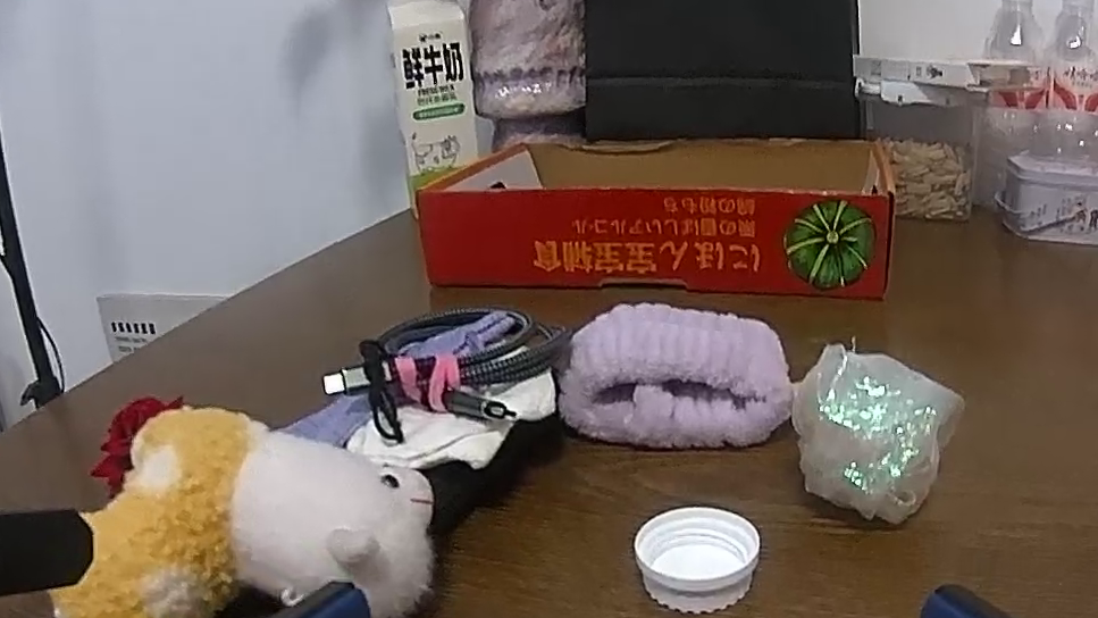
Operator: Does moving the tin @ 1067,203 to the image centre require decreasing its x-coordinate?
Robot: yes
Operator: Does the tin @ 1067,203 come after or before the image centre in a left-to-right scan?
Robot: after
